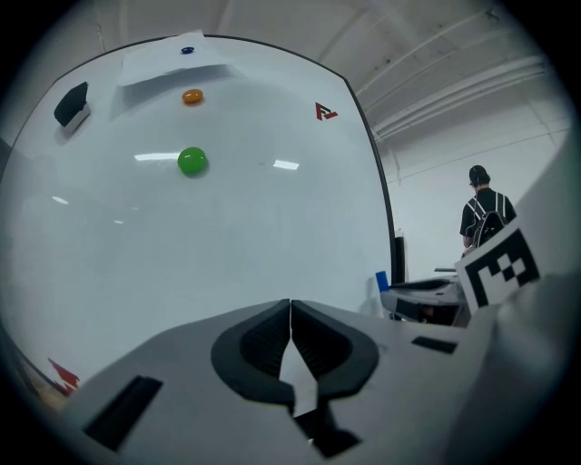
Please compute the straight-line distance between the point at 310,232 and the point at 356,303. Report lengths in inches. Leave out the unit.
5
I'm trying to tell which is farther from the camera, the point at 202,172 or the point at 310,232.
point at 310,232
Let me know the depth of the point at 214,207. Report lengths in inches. Leave out the unit.
5
Looking at this photo, what's the depth of the point at 173,253, in inches? Leave out the unit.
4
Quick one: depth of the point at 356,303, in inches? Leave out the unit.
7
The point at 223,222 is less than 7 inches from camera, true? Return a boolean.
true
